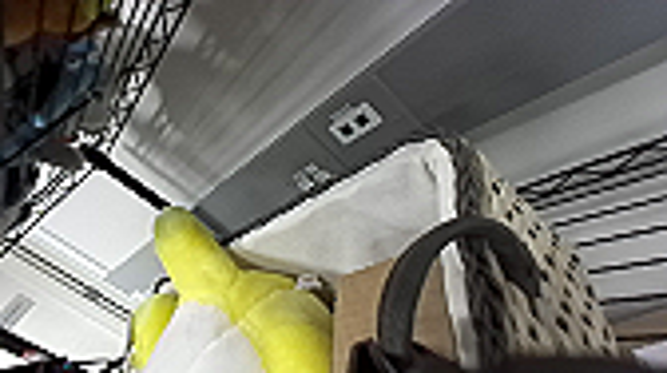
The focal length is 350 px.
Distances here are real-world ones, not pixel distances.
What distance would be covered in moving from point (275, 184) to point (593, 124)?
16.98 inches

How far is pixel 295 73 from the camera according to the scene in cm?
45.3

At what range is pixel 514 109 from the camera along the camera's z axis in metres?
0.36

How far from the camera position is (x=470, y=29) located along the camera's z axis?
1.054 feet

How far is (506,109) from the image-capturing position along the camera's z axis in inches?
14.32

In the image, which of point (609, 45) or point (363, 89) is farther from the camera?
point (363, 89)

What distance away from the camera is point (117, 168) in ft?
2.21

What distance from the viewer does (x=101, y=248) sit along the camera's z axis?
1172mm

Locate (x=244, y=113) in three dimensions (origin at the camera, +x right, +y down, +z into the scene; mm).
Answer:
(-123, -118, 535)

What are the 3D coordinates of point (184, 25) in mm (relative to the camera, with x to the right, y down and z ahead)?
(-186, -219, 461)

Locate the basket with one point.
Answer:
[518,248]

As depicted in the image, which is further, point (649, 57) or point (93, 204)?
point (93, 204)

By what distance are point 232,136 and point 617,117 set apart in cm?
51.6

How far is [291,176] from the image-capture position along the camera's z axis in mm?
545

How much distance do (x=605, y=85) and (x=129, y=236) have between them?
43.38 inches

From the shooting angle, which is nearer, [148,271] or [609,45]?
[609,45]

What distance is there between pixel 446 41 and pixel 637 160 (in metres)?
0.25

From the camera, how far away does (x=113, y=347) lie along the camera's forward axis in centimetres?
224.9
